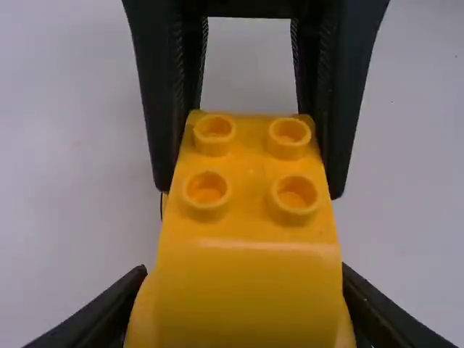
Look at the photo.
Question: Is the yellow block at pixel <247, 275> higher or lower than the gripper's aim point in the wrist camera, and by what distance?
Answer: Up: 35 millimeters.

